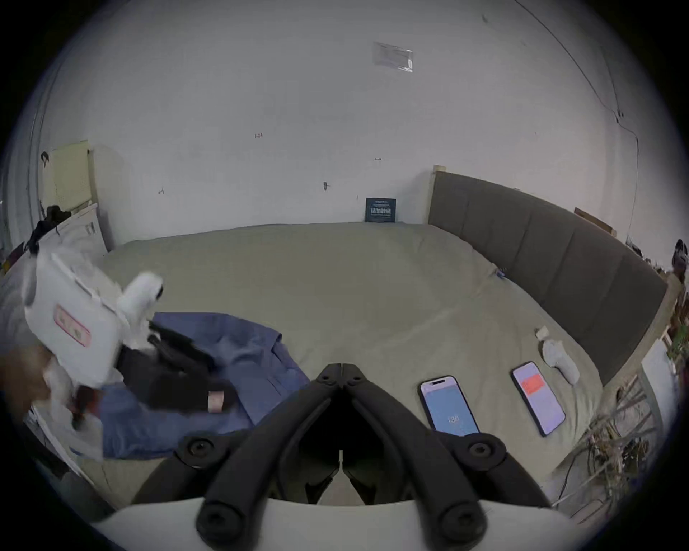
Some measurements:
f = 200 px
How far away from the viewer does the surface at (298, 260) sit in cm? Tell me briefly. Close to 65.2 centimetres.
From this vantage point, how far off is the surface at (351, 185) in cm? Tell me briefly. 102.1 centimetres.
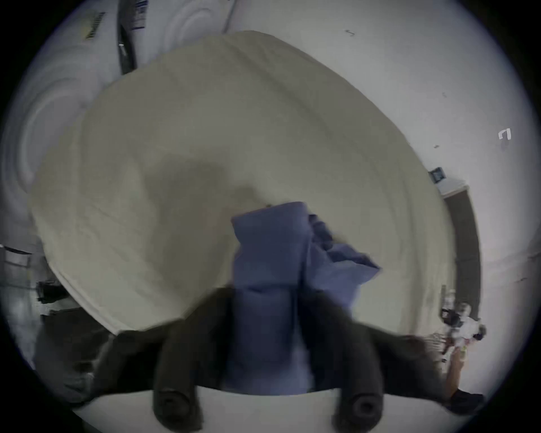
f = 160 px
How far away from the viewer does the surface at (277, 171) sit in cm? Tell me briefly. Close to 23.5 centimetres.
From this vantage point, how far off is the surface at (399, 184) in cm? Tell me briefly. 41.0 centimetres.
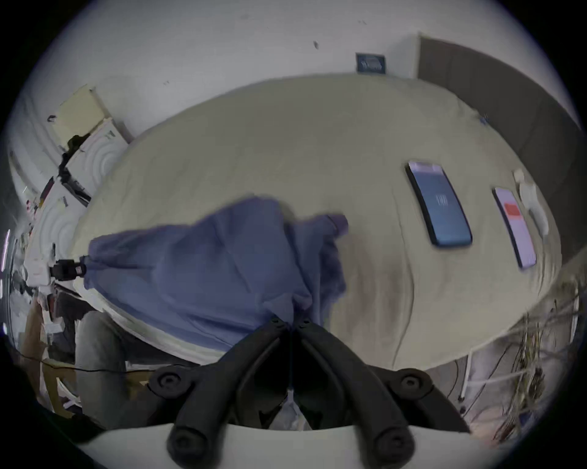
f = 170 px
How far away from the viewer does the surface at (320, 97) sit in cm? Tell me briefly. Close to 36.8 centimetres.
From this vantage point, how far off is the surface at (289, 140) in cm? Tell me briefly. 28.1 centimetres.
